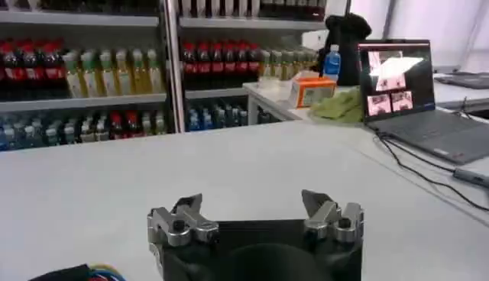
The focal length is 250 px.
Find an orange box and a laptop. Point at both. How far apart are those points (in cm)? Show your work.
Orange box: pixel (313, 88), depth ≈ 89.3 cm
Laptop: pixel (401, 113), depth ≈ 79.7 cm
Difference across the image ≈ 27.3 cm
Depth difference = 89.3 − 79.7 = 9.6 cm
Total distance = √(difference across the image² + depth difference²) = √(27.3² + 9.6²) = 28.9 cm
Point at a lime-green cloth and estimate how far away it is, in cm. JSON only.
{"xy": [340, 108], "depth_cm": 78.3}
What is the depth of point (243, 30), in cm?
163.6
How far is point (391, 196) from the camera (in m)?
0.428
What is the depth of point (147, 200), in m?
0.403
